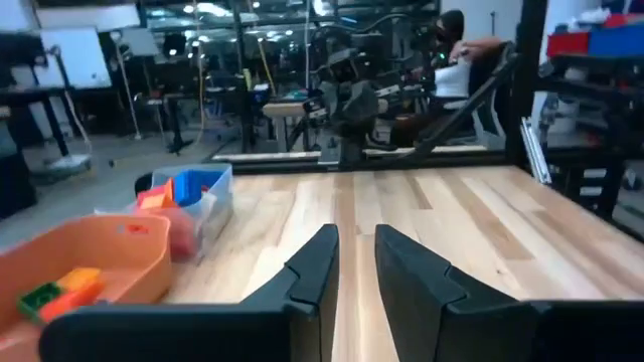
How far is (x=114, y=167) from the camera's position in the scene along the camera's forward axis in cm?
295.7

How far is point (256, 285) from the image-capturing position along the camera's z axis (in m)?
0.330

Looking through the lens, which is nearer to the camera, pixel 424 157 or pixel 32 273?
pixel 32 273

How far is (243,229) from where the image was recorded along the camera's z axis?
0.431 m

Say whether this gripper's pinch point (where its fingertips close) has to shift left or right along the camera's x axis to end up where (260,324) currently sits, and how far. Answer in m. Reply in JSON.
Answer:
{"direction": "left", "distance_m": 0.017}

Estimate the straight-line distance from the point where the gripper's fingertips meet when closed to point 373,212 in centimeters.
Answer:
35.0

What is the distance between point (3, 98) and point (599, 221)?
384.0cm

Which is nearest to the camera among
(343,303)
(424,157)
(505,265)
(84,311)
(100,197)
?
(84,311)

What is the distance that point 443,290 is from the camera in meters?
0.063

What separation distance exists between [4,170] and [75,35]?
1274 millimetres

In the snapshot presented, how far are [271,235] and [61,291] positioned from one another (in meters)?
0.222

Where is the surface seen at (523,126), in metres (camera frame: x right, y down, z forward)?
(0.376, -0.109, 0.612)

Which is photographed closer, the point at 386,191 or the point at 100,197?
the point at 386,191

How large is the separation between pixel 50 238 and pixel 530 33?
2.552 ft

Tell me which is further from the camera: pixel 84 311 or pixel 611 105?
pixel 611 105

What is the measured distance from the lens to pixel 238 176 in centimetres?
60.8

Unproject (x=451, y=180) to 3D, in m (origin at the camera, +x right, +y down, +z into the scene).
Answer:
(0.207, -0.005, 0.533)

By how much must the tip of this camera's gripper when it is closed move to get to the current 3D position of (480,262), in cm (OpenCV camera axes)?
(15.3, 6.4, 23.1)

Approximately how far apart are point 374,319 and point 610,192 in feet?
2.280

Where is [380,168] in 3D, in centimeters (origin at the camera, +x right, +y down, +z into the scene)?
(10.3, -2.8, 60.1)

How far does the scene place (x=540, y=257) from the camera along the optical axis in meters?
0.342

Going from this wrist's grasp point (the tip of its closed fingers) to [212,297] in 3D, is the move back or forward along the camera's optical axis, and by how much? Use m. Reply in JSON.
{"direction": "forward", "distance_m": 0.205}

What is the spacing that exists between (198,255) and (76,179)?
305.5 centimetres

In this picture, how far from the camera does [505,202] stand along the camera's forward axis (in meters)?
0.455

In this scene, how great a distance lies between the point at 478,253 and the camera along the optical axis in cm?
35.5

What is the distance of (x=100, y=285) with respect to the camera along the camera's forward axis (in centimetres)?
33.8

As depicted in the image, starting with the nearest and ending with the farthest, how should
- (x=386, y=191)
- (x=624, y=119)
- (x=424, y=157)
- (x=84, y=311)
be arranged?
(x=84, y=311) → (x=386, y=191) → (x=424, y=157) → (x=624, y=119)
